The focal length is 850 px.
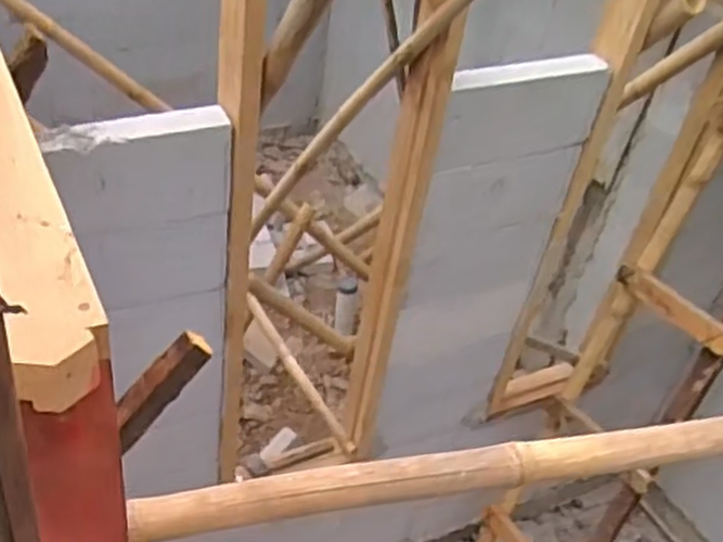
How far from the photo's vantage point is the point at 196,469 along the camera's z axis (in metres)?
1.98

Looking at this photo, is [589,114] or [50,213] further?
[589,114]

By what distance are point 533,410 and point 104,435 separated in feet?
6.59

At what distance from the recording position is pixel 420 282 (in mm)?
2188

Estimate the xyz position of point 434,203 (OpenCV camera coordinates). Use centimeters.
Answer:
(16.6, -15.5, 205.4)

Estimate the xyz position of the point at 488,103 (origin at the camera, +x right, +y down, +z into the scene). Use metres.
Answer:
(0.262, -0.349, 1.889)

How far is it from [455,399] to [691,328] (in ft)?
2.15

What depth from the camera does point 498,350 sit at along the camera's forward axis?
2.43 meters

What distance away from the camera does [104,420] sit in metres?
0.68

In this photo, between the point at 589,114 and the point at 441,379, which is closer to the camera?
the point at 589,114

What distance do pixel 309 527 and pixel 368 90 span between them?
4.865 ft

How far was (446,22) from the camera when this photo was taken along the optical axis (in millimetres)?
1639

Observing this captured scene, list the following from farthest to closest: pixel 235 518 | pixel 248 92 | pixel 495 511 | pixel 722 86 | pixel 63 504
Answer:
pixel 495 511
pixel 722 86
pixel 248 92
pixel 235 518
pixel 63 504

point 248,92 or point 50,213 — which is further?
point 248,92

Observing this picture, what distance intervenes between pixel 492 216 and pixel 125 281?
3.006ft

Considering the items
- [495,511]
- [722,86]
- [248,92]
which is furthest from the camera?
[495,511]

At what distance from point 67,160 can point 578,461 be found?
3.157 ft

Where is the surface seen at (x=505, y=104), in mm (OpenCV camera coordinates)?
(300, -348, 1900)

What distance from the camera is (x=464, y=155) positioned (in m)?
1.98

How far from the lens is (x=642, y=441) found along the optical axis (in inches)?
42.58

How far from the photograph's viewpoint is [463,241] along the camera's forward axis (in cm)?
213.1

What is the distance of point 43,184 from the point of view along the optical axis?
0.75 m

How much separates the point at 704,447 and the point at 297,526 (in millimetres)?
1788
